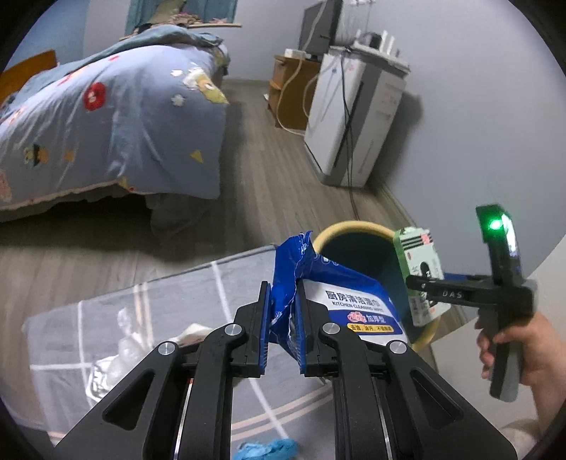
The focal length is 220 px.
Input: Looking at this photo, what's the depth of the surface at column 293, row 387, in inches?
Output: 8.7 in
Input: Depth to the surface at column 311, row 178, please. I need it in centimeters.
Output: 96.2 cm
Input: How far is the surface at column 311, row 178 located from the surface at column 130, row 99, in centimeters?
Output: 79.3 cm
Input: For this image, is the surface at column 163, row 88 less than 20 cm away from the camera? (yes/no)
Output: No
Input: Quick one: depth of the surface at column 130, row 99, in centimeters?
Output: 32.3 cm
